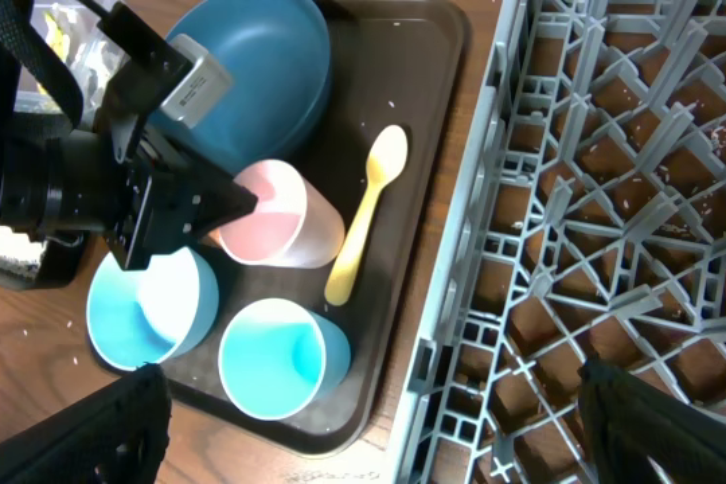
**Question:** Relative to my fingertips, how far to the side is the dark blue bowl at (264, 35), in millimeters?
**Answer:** 109 millimeters to the left, more or less.

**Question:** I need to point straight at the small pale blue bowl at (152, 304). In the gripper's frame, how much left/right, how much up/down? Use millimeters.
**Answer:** Go 208 millimeters to the left and 160 millimeters down.

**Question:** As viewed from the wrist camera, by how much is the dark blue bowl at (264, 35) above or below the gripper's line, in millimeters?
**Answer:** 77 millimeters up in the wrist view.

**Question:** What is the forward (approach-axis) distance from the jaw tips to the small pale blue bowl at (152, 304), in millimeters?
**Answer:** Estimated 283 millimeters.

